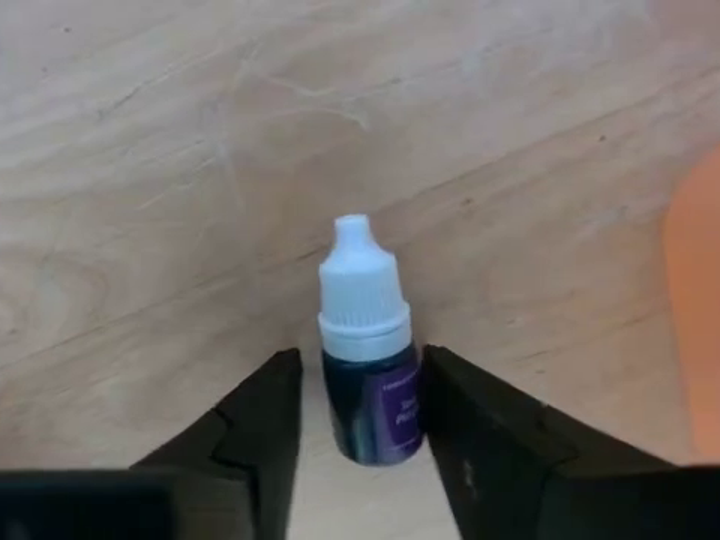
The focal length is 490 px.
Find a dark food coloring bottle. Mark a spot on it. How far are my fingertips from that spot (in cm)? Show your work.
Where the fingertips would meet: at (356, 360), depth ≈ 11.0 cm
Dark food coloring bottle: at (372, 365), depth ≈ 9.3 cm
Ahead = object depth - fingertip depth = 9.3 - 11.0 = -1.7 cm
Right of the fingertips ≈ 0.1 cm
Down from the fingertips ≈ -0.2 cm
Distance = √(ahead² + right² + down²) = √((-1.7)² + 0.1² + (-0.2)²) = 1.7 cm
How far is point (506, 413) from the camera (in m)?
0.072
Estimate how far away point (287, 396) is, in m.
0.082
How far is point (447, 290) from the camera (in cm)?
10.9
